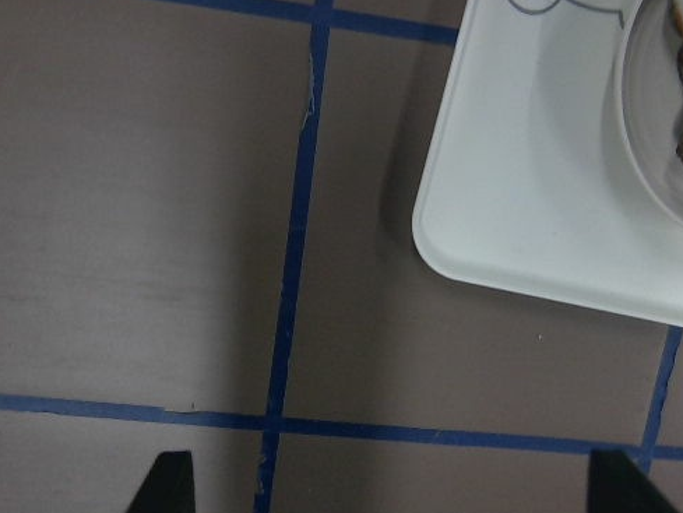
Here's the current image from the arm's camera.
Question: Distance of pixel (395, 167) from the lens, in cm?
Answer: I'd estimate 38.2 cm.

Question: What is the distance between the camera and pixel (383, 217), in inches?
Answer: I'd estimate 15.3 in.

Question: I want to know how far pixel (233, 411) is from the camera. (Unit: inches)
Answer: About 15.9 in from the camera.

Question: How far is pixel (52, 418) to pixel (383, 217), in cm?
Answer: Around 23.4 cm.

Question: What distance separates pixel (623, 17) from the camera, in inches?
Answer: That's 14.7 in.

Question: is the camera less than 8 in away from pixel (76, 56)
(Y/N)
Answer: N

